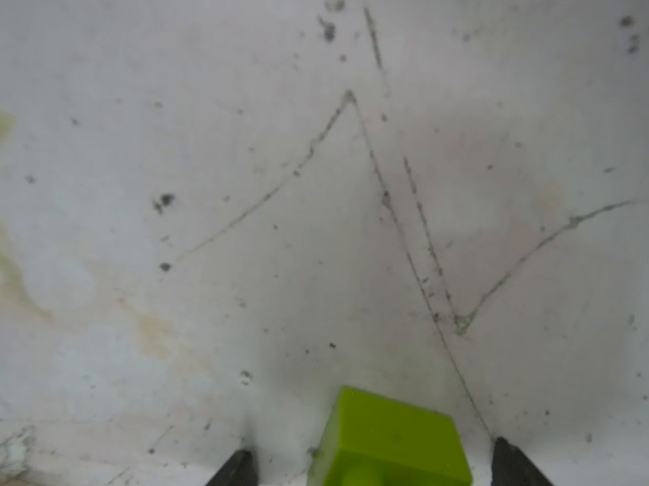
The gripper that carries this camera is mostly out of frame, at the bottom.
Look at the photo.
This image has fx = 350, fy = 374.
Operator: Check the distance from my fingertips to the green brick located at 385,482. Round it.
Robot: 2 cm
